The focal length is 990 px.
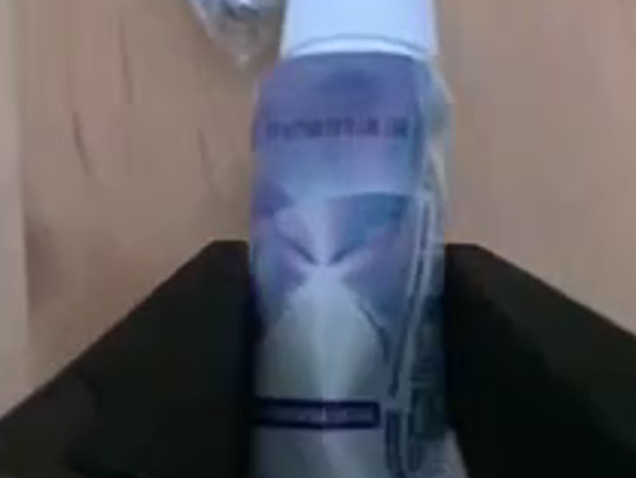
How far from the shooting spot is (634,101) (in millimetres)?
123

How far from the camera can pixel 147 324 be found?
0.09m

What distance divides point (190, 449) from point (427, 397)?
2.8 centimetres

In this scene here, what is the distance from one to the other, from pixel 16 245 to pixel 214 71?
0.097 feet

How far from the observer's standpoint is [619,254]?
0.389 ft

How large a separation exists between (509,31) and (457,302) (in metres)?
0.04

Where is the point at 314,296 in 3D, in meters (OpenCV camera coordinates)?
(0.000, 0.005, 0.090)

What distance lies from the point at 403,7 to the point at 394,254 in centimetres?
2.4

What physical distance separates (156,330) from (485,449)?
0.03m

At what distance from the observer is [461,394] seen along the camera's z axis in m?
0.10

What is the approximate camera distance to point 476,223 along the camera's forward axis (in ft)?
0.38

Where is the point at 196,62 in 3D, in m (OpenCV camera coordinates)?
(-0.014, -0.021, 0.113)

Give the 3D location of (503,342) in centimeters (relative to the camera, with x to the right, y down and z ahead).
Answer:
(1.6, 0.9, 8.7)

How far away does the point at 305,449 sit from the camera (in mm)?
90

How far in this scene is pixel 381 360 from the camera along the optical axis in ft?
0.30

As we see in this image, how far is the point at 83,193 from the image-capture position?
10.7cm

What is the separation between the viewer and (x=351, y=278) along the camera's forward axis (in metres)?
0.09

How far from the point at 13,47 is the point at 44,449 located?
0.06 metres
